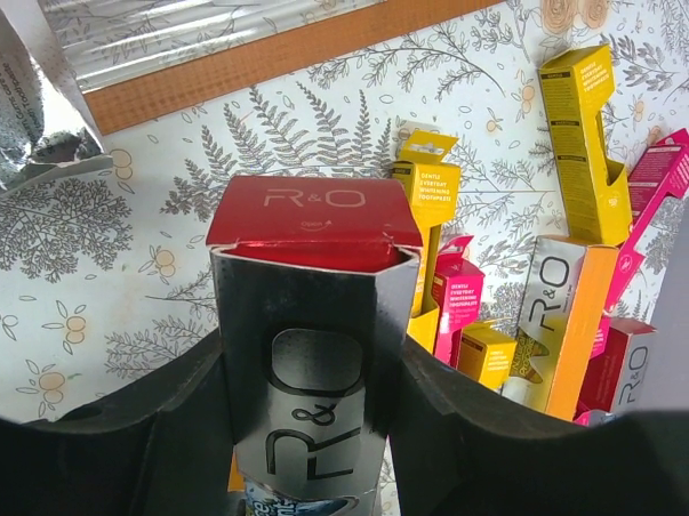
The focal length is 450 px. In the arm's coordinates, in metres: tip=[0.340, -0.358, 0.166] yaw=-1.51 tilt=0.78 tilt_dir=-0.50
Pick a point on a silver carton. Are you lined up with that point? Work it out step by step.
Silver carton: at (301, 422)
Going straight down, the gripper lands at: (205, 257)
Error right in the image ~ -0.019 m (as if seen from straight overhead; perspective puts the point's pixel right of the landing spot)
Error up in the image ~ -0.011 m
Image right, in the arm's axes = (cos(yaw), sin(yaw)) = (cos(-1.51), sin(-1.51)) = (0.061, -0.998)
Image up, in the arm's axes = (-sin(yaw), cos(yaw)) = (0.998, 0.061)
Move = error right * image right + error up * image up = -0.019 * (0.061, -0.998) + (-0.011) * (0.998, 0.061) = (-0.012, 0.018) m
New position = tip + move = (0.340, -0.358) + (-0.012, 0.018) = (0.328, -0.340) m
Length of the move = sqrt((-0.012)**2 + 0.018**2) = 0.022 m
Lined up (within 0.02 m)? 0.022 >= 0.02, so no
